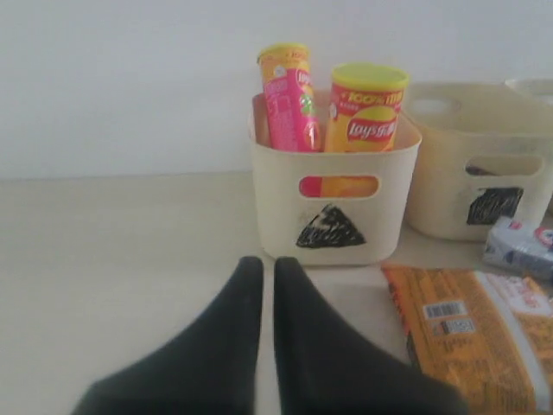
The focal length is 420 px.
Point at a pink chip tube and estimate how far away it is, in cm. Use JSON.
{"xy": [290, 98], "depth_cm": 54.3}
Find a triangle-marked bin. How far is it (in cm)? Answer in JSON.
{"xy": [276, 207], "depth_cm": 43.9}
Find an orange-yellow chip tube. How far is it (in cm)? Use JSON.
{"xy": [363, 112], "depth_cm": 38.2}
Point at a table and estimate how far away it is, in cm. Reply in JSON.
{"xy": [130, 258], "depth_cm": 49.9}
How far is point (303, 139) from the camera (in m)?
0.54
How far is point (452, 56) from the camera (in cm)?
63.9
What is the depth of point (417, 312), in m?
0.36
